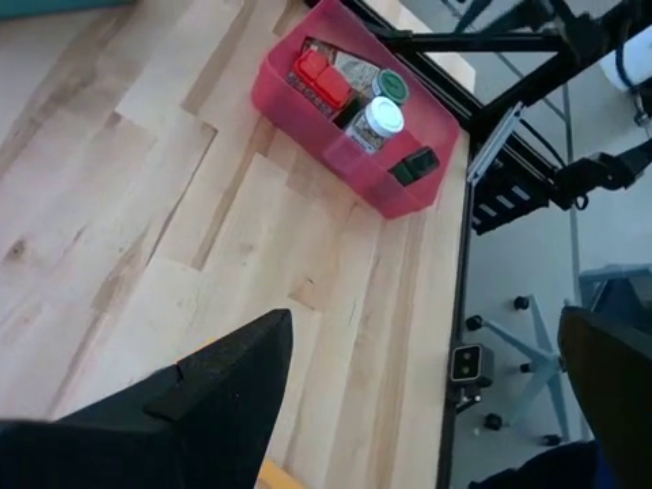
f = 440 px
Question: Gripper needs to go left or right to reach the green-lidded jar at (x=387, y=86)?
Answer: left

Question: Which way is the white-capped jar at (x=378, y=121) from the fingertips, left or right, and how far?
Answer: left by 21 mm

Question: How much farther forward along the tool axis is the white-capped jar at (x=378, y=121) than the fingertips?
Answer: 393 mm

Question: For the gripper to line up with the white-capped jar at (x=378, y=121), what vertical move in the gripper's own frame is needed?
Answer: up by 22 mm

